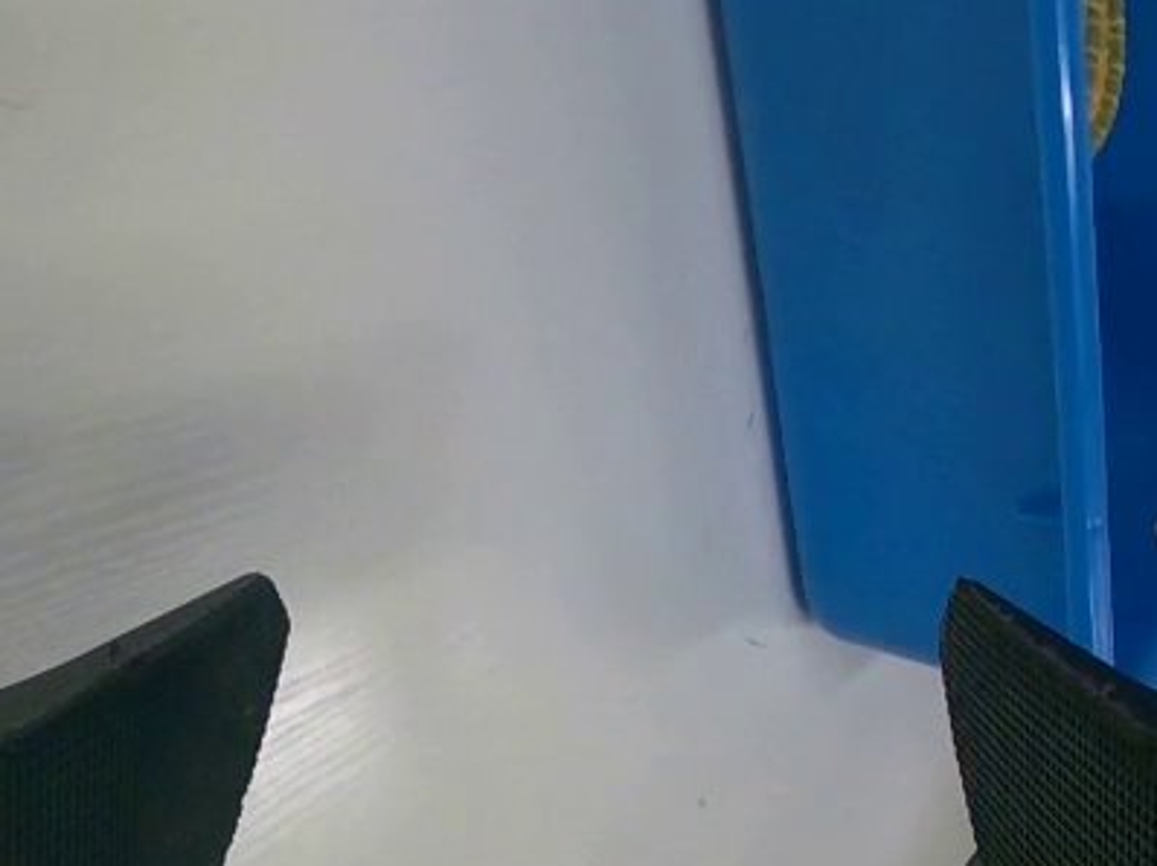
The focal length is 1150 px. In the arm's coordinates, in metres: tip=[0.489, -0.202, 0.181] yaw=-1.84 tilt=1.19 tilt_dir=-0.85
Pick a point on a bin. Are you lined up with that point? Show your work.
Bin: pixel (914, 199)
Spot straight below the gripper: (18, 545)
Offset right in the image ~ 0.262 m
Offset up in the image ~ 0.116 m
Image right, in the arm's axes = (cos(yaw), sin(yaw)) = (cos(-1.84), sin(-1.84)) = (-0.266, -0.964)
Image up, in the arm's axes = (-sin(yaw), cos(yaw)) = (0.964, -0.266)
Move = offset right * image right + offset up * image up = 0.262 * (-0.266, -0.964) + 0.116 * (0.964, -0.266) = (0.042, -0.283) m
Goal = tip + move = (0.489, -0.202) + (0.042, -0.283) = (0.531, -0.485) m
Distance to move = sqrt(0.042**2 + (-0.283)**2) = 0.286 m
Lined up (within 0.02 m)? 0.286 >= 0.02, so no
